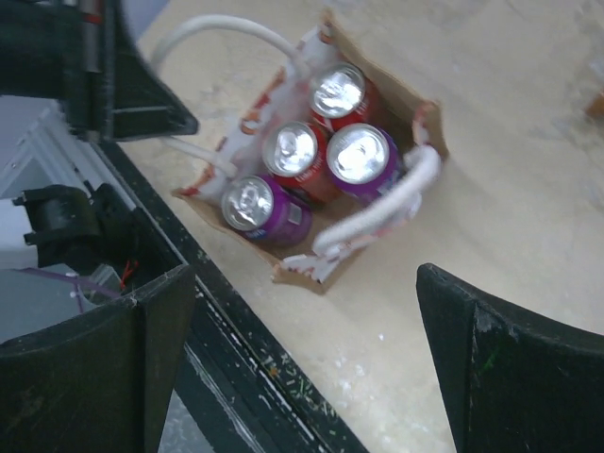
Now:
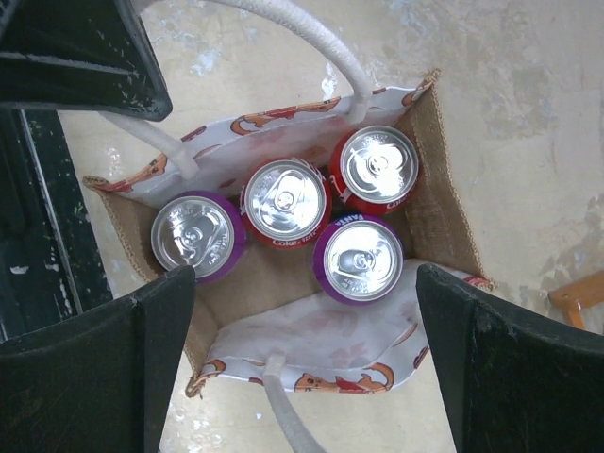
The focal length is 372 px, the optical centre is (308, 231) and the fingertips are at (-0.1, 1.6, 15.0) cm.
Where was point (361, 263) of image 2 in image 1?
[357, 156]
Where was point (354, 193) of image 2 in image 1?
[331, 118]
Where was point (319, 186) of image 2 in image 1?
[306, 128]
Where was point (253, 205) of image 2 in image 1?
[273, 164]
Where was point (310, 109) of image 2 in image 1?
[275, 87]
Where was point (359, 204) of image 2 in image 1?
[338, 122]
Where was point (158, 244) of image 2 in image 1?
[230, 219]
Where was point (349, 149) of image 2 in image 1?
[315, 95]
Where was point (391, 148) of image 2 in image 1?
[337, 75]
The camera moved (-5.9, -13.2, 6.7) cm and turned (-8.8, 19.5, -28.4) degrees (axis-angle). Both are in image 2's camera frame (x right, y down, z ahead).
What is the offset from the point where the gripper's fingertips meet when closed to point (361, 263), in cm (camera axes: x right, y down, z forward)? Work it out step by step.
In image 1: (357, 156)
Lens distortion: small
Without the rotation = (357, 156) rotated by (8.8, -19.5, 28.4) degrees = (279, 99)
Parallax in y = 99 - 263 = -164 px
Pixels from centre = 99 - 231 = -132 px
Depth = (focal length * move down - pixels from centre * move ahead) / parallax = (372 * (-13.2) - (-132) * 6.7) / (-164) = (-4910.4 - (-884.4)) / (-164) = -4026 / (-164) = 24.5 cm
Right of the camera = (x - centre x) * depth / focal length = (361 - 308) * 24.5 / 372 = 3.5 cm
Down from the camera = (y - centre y) * depth / focal length = (263 - 231) * 24.5 / 372 = 2.1 cm
Offset = (right, down, depth) - fingertips = (3.5, 2.1, 24.5) - (-0.1, 1.6, 15.0) = (3.6, 0.5, 9.5) cm
Between the fingers? no
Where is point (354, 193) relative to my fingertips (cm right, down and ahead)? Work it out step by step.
In image 1: (331, 118)
Lens distortion: small
Without the rotation = (331, 118) rotated by (8.8, -19.5, 28.4) degrees = (275, 47)
Parallax in y = 47 - 193 = -146 px
Pixels from centre = 47 - 231 = -184 px
Depth = (focal length * move down - pixels from centre * move ahead) / parallax = (372 * (-13.2) - (-184) * 6.7) / (-146) = (-4910.4 - (-1232.8)) / (-146) = -3677.6 / (-146) = 25.2 cm
Right of the camera = (x - centre x) * depth / focal length = (354 - 308) * 25.2 / 372 = 3.1 cm
Down from the camera = (y - centre y) * depth / focal length = (193 - 231) * 25.2 / 372 = -2.6 cm
Offset = (right, down, depth) - fingertips = (3.1, -2.6, 25.2) - (-0.1, 1.6, 15.0) = (3.2, -4.2, 10.2) cm
Between the fingers? no
